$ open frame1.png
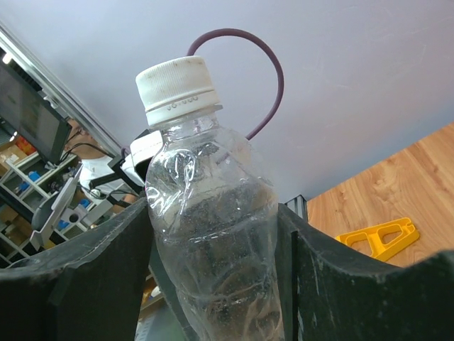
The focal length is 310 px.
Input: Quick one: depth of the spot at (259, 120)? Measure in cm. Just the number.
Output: 69.1
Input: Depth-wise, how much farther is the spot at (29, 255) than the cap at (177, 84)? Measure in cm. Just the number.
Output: 426.3
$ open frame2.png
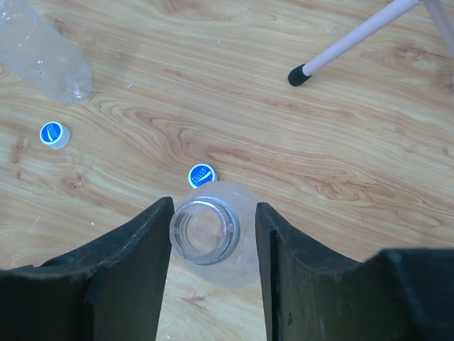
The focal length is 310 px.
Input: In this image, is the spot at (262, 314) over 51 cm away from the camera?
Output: Nope.
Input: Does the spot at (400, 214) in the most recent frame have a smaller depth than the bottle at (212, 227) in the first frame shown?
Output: Nope.
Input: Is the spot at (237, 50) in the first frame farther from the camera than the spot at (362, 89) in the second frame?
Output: Yep.
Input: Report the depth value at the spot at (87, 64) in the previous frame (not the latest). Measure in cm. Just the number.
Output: 70.5
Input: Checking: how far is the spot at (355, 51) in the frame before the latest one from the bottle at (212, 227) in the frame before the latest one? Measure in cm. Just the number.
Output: 59.9
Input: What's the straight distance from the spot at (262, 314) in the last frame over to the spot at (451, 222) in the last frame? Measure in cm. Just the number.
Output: 21.7
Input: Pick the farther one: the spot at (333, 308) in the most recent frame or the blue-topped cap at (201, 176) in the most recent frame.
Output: blue-topped cap at (201, 176) in the most recent frame
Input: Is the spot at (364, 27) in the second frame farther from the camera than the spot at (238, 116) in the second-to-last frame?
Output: Nope.
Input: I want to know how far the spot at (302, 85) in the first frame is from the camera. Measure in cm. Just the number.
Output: 64.1
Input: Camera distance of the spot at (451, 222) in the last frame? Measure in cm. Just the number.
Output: 31.3
